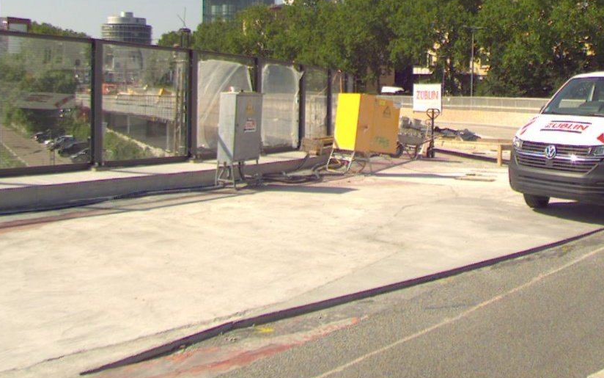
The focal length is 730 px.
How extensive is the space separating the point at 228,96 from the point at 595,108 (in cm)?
530

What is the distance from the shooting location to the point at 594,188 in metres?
8.88

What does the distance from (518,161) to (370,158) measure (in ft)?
22.7

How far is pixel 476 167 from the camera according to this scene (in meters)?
16.1

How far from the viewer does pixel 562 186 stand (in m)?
9.00

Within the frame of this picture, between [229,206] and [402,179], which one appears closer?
[229,206]

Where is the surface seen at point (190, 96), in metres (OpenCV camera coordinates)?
(-1.84, -1.49, 12.19)

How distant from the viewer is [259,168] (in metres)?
12.0

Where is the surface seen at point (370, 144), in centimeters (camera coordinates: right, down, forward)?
(130, -81, 1366)

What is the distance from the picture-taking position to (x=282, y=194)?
10714 mm

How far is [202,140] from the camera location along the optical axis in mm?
12628

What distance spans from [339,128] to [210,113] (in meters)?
2.58

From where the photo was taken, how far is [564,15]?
2557 inches

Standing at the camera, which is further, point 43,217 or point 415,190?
point 415,190

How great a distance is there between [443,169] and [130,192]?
7.19 m

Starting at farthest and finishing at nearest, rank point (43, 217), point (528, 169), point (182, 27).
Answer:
point (182, 27)
point (528, 169)
point (43, 217)

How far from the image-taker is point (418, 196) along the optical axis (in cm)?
1107

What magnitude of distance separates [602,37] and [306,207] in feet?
217

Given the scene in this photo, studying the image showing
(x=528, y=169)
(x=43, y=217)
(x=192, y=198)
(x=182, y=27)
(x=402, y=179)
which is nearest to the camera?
(x=43, y=217)

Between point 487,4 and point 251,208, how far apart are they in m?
70.1

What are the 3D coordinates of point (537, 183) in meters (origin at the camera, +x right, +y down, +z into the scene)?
(3.13, -0.07, 9.53)

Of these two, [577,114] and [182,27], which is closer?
[577,114]

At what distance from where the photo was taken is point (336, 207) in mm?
9763
